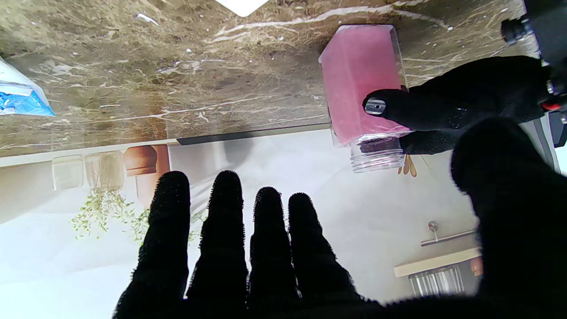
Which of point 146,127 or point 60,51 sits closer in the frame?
point 60,51

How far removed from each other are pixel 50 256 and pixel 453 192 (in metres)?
1.126

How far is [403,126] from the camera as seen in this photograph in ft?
0.666

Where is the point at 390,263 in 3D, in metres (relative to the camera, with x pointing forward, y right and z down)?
(0.700, 0.334, 0.306)

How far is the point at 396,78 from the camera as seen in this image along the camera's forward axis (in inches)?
8.53

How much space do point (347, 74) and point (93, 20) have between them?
198mm

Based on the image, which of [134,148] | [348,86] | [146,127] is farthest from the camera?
[134,148]

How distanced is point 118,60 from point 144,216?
0.483 m

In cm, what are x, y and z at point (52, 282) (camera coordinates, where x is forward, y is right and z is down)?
(54.8, -51.4, 28.6)

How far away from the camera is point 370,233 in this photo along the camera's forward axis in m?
0.706

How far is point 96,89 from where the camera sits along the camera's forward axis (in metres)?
0.264

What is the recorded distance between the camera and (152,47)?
20.7 centimetres

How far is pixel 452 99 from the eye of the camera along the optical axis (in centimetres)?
18.4

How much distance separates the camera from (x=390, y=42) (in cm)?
22.1

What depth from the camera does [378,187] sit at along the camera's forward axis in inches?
28.88

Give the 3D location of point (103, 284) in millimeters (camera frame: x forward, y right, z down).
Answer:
(570, -409, 300)

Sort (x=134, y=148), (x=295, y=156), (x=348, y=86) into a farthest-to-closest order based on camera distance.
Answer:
(x=295, y=156) → (x=134, y=148) → (x=348, y=86)

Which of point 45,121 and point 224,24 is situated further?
point 45,121

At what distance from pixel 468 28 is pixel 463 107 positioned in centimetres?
14.0

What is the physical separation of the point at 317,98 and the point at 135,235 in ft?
1.775

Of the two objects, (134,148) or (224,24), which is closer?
(224,24)

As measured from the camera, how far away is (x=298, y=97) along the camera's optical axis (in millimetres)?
396

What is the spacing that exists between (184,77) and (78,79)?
0.102 metres
